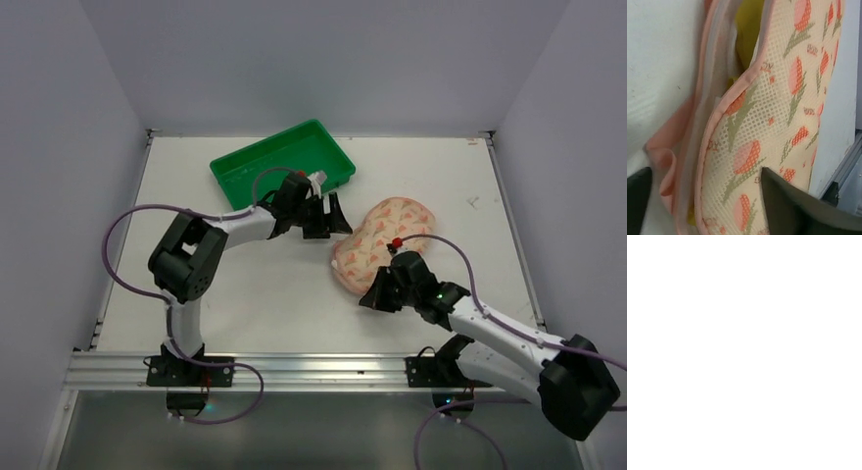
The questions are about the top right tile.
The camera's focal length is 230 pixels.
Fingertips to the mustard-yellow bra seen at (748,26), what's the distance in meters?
It's 0.117 m.
